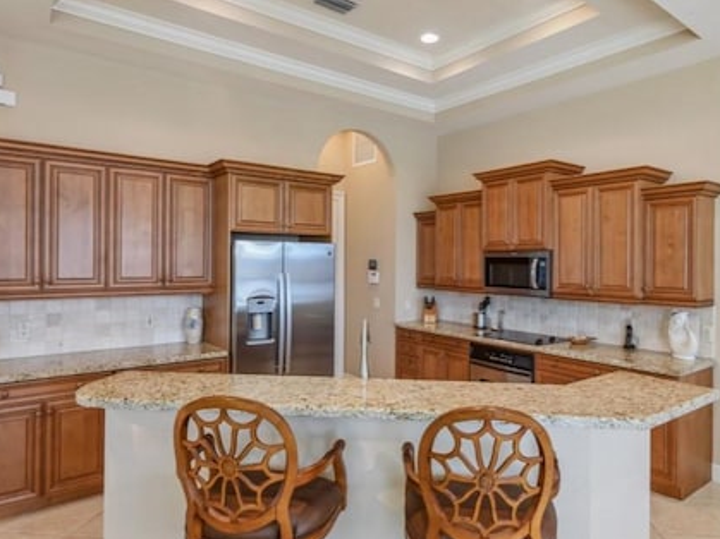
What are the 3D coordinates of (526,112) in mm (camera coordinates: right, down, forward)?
(1651, -1546, 5107)

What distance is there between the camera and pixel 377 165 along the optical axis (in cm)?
622

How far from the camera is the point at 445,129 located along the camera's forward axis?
590 centimetres

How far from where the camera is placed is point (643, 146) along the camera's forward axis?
413 cm

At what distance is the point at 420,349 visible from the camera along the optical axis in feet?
17.8

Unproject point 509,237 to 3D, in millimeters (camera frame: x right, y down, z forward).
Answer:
(1330, -280, 4590)

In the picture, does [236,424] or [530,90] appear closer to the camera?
[236,424]

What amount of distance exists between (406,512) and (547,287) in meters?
2.90

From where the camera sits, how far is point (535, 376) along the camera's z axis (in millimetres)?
4106

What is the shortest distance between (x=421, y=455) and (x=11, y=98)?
377 centimetres

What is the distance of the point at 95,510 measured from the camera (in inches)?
137

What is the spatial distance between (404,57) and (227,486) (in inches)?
158

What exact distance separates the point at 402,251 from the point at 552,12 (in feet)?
9.22

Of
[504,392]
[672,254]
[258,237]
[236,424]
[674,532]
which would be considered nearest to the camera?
[236,424]

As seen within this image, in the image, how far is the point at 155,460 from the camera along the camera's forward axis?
230cm

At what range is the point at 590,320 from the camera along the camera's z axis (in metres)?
4.46

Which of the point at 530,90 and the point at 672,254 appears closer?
the point at 672,254

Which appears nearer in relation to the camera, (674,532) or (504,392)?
(504,392)

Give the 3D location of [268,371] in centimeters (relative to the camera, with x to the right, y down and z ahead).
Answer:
(-70, 81, 426)

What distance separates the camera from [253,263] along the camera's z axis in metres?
4.22

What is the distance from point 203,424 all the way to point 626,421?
1.41m

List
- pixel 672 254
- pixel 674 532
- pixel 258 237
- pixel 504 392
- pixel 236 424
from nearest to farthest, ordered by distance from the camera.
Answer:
pixel 236 424, pixel 504 392, pixel 674 532, pixel 672 254, pixel 258 237

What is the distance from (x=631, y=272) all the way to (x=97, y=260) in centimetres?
385
